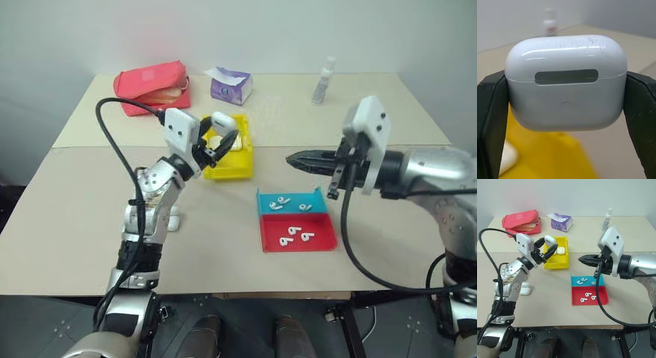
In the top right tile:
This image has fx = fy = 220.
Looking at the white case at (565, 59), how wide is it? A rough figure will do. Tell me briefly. 0.05 metres
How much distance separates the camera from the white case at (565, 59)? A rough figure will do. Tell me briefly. Depth: 0.08 metres.
